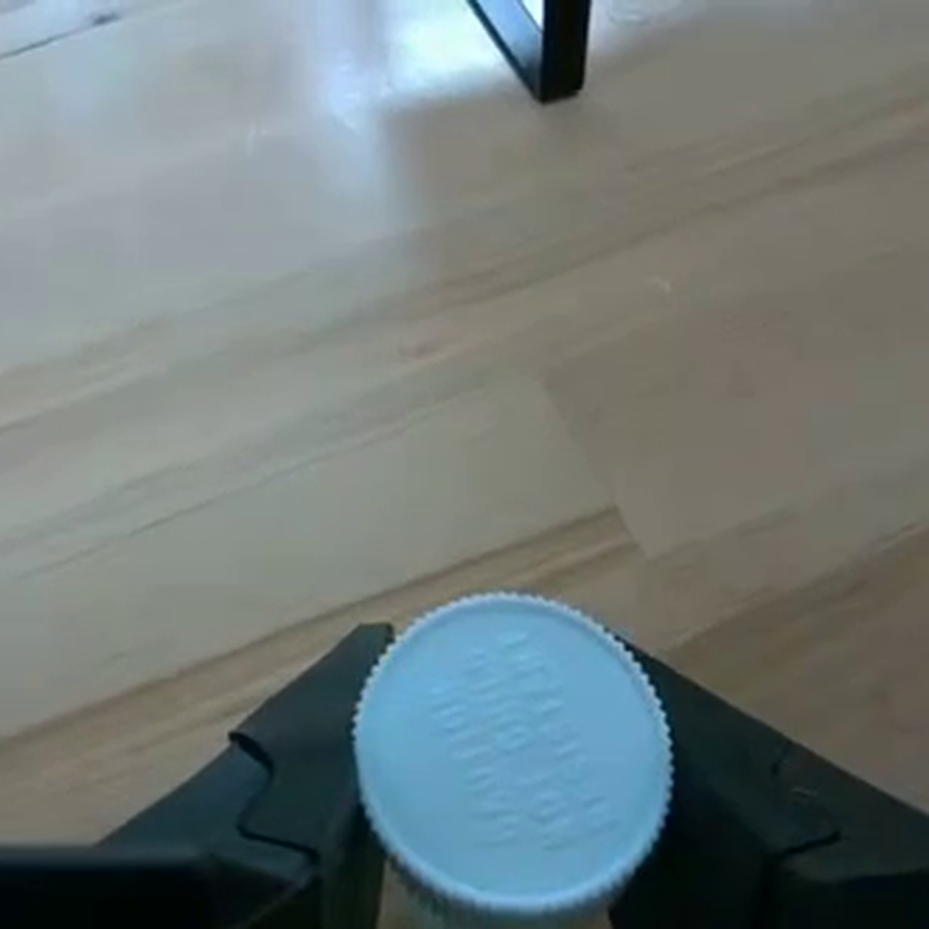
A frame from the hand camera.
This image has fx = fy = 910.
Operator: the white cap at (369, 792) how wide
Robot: Best guess: 0.025 m.
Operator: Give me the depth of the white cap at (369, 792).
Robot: Roughly 0.070 m from the viewpoint.
